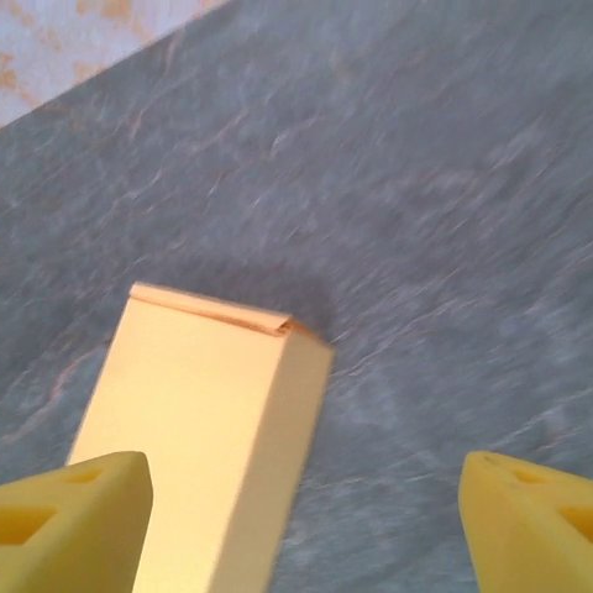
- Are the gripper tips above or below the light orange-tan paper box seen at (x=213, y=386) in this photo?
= Below.
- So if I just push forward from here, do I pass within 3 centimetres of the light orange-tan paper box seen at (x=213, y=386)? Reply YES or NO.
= NO.
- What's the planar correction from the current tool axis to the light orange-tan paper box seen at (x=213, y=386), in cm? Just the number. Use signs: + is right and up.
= -4.2, -6.1
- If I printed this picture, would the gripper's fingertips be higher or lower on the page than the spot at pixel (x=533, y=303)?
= Lower.
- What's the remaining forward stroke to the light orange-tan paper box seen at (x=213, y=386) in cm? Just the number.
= 11.0
